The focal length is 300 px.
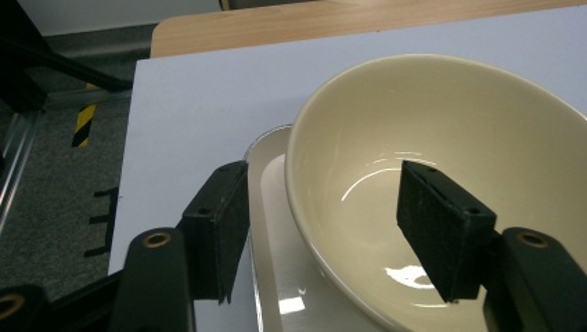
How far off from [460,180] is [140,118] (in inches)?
8.00

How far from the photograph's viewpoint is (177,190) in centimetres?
17.5

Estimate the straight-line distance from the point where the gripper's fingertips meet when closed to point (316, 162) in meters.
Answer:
0.019

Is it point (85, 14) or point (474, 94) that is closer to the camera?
point (474, 94)

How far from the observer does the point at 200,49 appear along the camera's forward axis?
0.281m

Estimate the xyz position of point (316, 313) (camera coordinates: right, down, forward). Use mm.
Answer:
(10, 68, 137)

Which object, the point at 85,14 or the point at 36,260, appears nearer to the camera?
the point at 36,260

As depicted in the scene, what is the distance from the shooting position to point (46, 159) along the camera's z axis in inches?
37.78

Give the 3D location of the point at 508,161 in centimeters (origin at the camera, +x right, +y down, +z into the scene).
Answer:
(10.0, -0.2, 13.9)

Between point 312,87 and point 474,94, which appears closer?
point 474,94

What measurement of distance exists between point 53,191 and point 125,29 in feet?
2.285

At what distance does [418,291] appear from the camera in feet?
0.472

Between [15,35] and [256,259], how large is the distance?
46.05 inches

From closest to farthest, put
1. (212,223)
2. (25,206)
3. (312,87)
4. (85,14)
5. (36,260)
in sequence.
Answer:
(212,223), (312,87), (36,260), (25,206), (85,14)

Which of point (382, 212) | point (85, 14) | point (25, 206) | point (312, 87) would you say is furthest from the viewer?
point (85, 14)

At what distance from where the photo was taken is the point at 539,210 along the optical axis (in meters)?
0.128

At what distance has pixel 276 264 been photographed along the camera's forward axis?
14.9 centimetres

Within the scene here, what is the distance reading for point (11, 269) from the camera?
2.562 ft

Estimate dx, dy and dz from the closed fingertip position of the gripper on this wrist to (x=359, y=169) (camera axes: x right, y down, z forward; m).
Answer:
(0.025, -0.006, 0.045)

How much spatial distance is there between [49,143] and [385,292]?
1217mm

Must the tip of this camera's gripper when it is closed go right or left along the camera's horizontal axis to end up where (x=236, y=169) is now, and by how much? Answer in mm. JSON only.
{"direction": "left", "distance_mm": 27}

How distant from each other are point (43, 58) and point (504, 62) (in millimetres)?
1214

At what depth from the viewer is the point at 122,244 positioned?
157 mm

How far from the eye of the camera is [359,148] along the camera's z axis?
0.154 meters

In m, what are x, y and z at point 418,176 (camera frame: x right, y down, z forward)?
(0.037, 0.003, 0.089)

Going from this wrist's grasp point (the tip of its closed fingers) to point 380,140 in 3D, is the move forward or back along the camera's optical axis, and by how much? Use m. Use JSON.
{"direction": "forward", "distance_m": 0.045}

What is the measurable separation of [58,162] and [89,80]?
0.303m
